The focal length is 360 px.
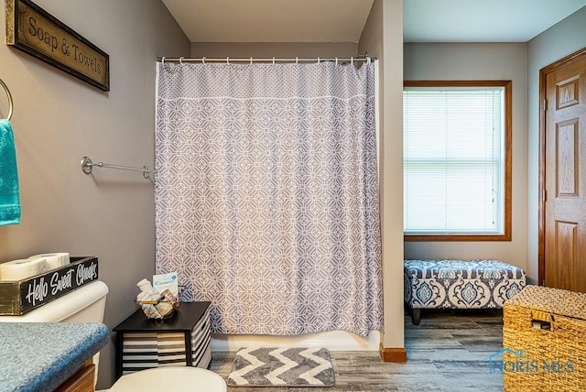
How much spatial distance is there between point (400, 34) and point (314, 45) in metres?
1.33

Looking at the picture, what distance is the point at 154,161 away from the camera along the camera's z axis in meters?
2.53

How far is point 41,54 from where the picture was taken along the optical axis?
1.36 metres

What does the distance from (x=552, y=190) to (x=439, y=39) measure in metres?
1.76

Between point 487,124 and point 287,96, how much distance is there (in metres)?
2.29

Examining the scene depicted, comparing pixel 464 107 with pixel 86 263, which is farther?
pixel 464 107

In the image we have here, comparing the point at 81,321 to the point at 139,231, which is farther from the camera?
the point at 139,231

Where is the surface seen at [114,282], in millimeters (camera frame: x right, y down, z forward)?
(-972, 472, 1967)

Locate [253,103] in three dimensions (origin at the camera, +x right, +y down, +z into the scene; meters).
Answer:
(-0.28, -0.66, 2.55)

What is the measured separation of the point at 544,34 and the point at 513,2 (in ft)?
2.63

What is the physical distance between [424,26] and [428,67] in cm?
48

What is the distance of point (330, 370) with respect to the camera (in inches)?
90.2

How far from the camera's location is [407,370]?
2.32 m

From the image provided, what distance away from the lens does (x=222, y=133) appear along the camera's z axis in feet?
8.34

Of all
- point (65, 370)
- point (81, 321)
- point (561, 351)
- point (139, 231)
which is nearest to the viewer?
point (65, 370)

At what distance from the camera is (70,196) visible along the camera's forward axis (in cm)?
156

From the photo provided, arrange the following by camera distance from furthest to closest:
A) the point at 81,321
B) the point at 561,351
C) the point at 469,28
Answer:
the point at 469,28, the point at 561,351, the point at 81,321

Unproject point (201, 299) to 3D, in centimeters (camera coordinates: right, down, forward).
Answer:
(-65, 74, 257)

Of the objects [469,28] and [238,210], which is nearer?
[238,210]

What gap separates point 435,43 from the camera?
3594 millimetres

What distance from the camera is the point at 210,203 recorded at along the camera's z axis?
256cm

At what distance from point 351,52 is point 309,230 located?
199cm

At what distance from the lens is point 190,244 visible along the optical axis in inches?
101
